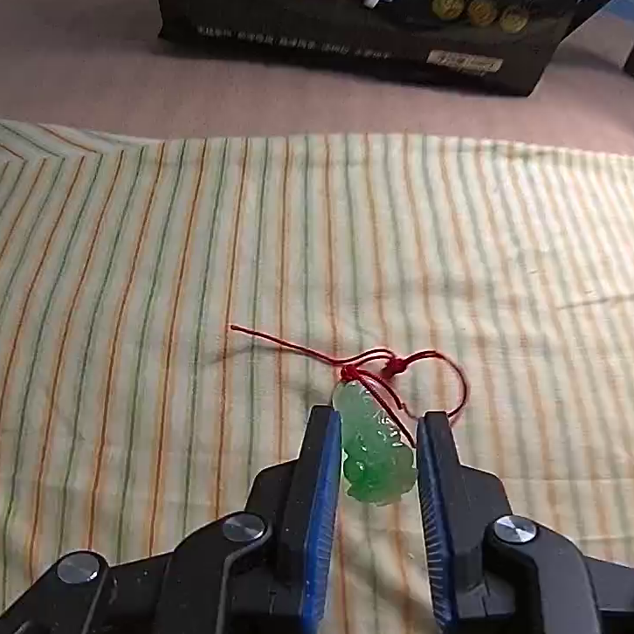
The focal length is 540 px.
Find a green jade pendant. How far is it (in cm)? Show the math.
Pixel: (380, 465)
Endpoints: (369, 393), (384, 504)
Apparent span = sqrt((384 - 369)^2 + (504 - 393)^2) = 112 px
Physical span ≈ 2.6 cm
Depth = focal length * physical span / apparent span = 540 * 2.6 / 112 = 12.5 cm
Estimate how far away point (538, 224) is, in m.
0.245
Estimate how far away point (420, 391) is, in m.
0.182
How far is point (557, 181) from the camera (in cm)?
27.0
